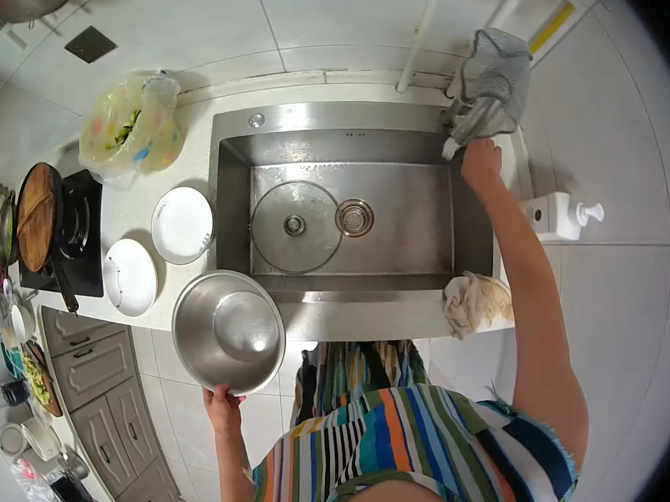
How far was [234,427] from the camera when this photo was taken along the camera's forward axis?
38.8cm

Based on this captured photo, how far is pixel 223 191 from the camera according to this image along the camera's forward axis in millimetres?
758

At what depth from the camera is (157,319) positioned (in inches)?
22.85

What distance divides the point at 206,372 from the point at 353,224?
0.589 metres

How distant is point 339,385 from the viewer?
51.6 cm

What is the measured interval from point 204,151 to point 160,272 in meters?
0.323

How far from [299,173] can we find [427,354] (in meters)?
1.176

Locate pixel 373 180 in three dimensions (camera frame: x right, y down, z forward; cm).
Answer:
(12.7, -22.5, 84.7)

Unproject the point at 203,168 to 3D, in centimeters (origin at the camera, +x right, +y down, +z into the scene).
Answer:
(-30.5, -19.8, 56.8)

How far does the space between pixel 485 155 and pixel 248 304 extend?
0.566 meters

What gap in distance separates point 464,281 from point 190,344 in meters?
0.615

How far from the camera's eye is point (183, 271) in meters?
0.573

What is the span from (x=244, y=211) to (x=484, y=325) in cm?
71.7

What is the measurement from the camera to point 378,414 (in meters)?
0.282

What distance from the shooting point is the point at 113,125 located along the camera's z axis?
0.433 meters

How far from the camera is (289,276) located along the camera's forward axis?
0.789 metres

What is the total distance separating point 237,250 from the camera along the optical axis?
2.433ft

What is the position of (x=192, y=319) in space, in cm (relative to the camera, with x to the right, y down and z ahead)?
(-30.7, 15.1, 52.1)
